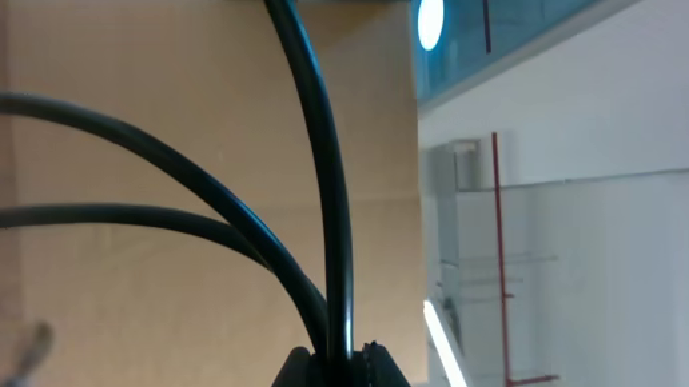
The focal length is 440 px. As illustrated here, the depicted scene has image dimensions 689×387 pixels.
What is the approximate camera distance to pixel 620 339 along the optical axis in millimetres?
2591

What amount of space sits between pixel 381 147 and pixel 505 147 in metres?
2.626

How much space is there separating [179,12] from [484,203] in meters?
2.969

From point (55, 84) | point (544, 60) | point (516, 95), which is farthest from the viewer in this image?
point (516, 95)

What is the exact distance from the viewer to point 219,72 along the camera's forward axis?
85.4 cm

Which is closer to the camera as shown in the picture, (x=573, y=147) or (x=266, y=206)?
(x=266, y=206)

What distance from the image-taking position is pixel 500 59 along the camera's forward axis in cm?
160.5

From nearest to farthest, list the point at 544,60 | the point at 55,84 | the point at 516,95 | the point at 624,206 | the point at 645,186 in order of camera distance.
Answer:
1. the point at 55,84
2. the point at 544,60
3. the point at 516,95
4. the point at 645,186
5. the point at 624,206

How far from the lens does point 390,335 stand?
0.919 metres

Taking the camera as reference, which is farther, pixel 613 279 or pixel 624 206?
pixel 613 279

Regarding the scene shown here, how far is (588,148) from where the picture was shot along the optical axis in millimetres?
2393

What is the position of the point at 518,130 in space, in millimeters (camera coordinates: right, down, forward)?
(1181, -428, 2988)

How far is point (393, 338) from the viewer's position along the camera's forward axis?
920 millimetres

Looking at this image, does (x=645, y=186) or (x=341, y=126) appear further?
(x=645, y=186)

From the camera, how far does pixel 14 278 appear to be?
28.89 inches

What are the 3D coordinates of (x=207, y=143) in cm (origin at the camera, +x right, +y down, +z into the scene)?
(-26.8, -9.7, 84.5)

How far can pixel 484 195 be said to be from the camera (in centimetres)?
342.1

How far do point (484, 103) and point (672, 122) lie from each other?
761 millimetres

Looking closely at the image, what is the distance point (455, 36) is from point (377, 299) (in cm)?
297.8

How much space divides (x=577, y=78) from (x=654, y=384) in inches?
69.62

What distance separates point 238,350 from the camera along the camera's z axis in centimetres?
84.7

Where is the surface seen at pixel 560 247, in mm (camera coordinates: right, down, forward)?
(1569, 396, 3170)

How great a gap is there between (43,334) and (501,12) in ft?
11.263
